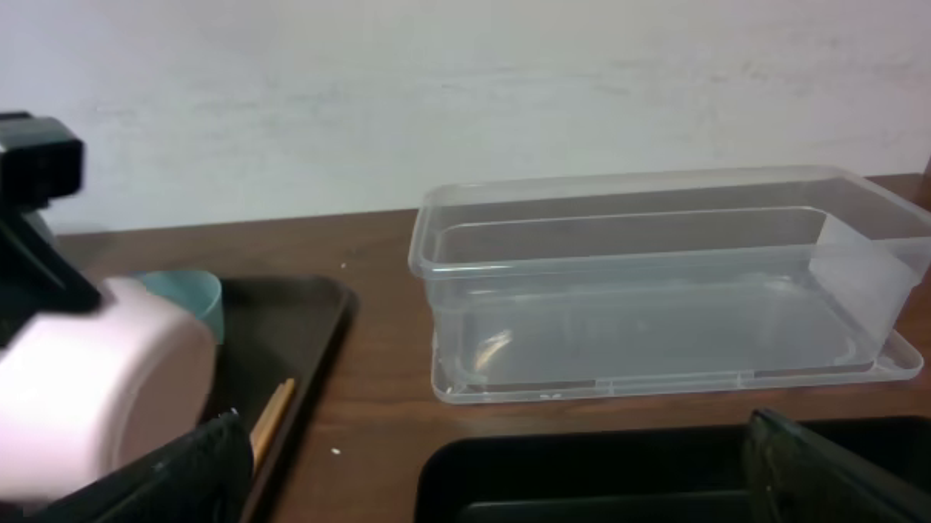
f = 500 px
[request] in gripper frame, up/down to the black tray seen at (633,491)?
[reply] Roughly 14.1 cm down.
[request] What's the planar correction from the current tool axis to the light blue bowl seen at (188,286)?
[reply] To center the light blue bowl seen at (188,286) on the tool axis, the gripper moves 24.9 cm left and 10.9 cm down.
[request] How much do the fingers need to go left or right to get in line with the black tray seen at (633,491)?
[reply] 7.6 cm right to line up with the black tray seen at (633,491).
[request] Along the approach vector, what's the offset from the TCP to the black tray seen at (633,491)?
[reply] Approximately 11.9 cm.
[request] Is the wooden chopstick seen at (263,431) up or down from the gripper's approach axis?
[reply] In the gripper frame, the vertical direction toward the wooden chopstick seen at (263,431) is down.
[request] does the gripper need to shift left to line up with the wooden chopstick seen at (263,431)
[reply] yes
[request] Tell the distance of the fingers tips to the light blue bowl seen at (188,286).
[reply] About 40.2 cm straight-line.
